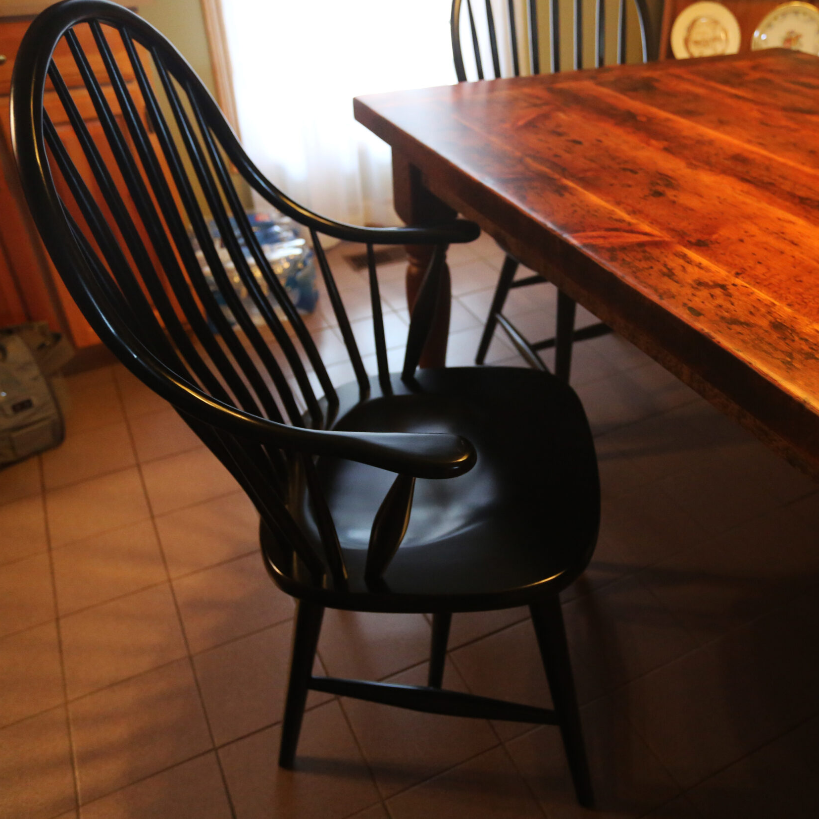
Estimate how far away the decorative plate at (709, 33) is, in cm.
279.1
